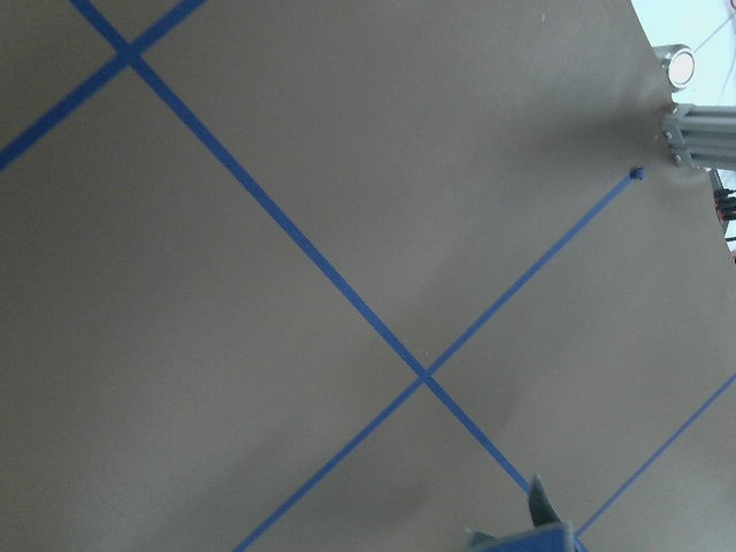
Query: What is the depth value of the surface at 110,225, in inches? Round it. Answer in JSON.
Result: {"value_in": 16}
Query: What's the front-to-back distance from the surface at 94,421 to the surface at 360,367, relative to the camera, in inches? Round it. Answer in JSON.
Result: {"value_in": 3}
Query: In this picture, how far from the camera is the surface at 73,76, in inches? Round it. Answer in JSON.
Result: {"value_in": 15}
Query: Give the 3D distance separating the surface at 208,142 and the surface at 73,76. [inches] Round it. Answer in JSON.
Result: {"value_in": 4}
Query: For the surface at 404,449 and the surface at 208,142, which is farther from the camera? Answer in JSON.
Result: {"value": "surface at 404,449"}
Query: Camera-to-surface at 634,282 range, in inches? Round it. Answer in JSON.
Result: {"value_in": 25}
